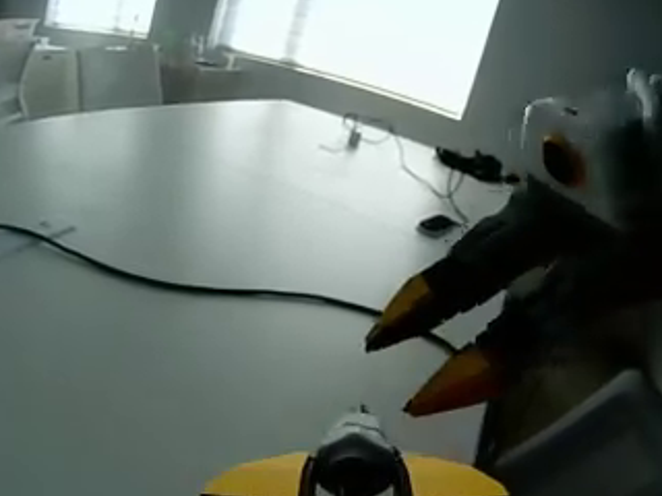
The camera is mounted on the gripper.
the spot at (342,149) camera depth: 137.9 centimetres
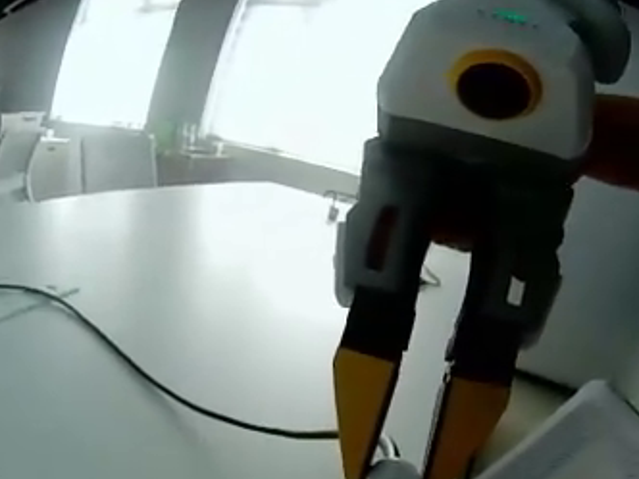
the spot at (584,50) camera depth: 9.8 centimetres
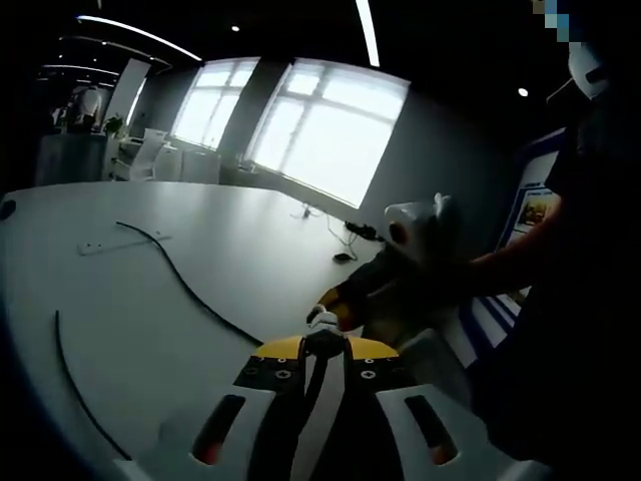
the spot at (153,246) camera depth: 42.2 centimetres
